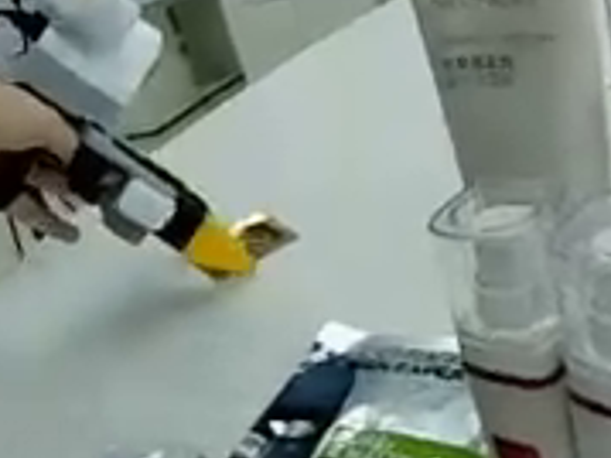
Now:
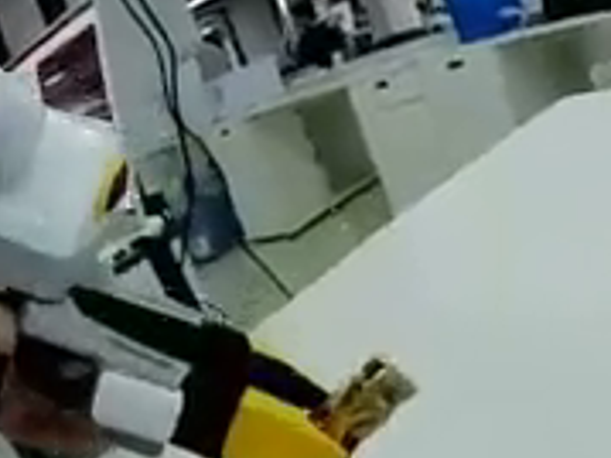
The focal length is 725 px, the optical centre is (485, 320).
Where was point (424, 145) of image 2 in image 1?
[284, 38]
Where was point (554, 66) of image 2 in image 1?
out of view
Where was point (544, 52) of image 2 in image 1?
out of view
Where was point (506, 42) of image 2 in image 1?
out of view
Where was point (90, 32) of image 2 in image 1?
out of view
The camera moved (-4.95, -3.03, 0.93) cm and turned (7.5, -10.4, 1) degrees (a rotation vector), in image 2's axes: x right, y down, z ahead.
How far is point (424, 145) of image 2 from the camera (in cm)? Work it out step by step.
In image 1: (284, 38)
Lens distortion: too large to triangulate
Estimated depth ≈ 299.3 cm
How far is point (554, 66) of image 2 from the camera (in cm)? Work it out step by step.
In image 1: out of view, so can't triangulate
Estimated depth ≈ 291.4 cm
